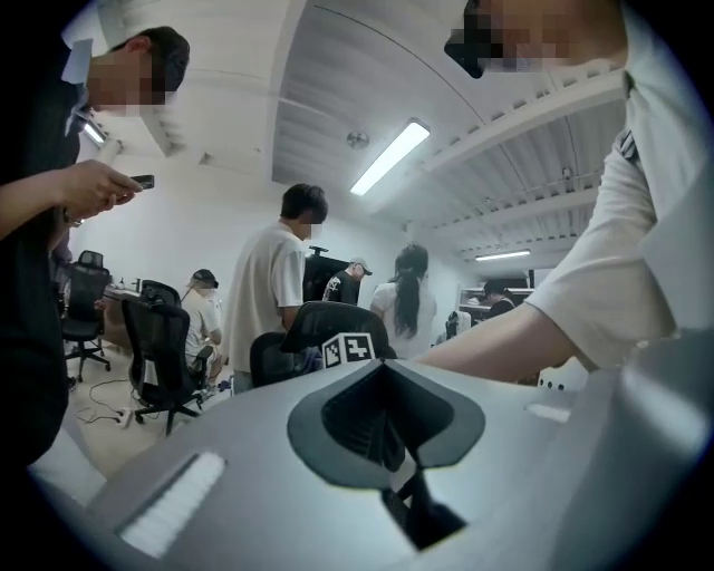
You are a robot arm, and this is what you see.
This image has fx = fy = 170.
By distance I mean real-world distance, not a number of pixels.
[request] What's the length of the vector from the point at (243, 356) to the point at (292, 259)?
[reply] 51.4cm
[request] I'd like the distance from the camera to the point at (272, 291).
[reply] 68.4cm
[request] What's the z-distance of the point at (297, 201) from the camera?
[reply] 77.5cm
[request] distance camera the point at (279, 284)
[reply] 66.3cm
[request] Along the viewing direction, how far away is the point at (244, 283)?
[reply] 66.7cm
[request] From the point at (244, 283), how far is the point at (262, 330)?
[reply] 22.4cm
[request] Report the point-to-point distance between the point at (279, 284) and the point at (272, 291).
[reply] 5.7cm
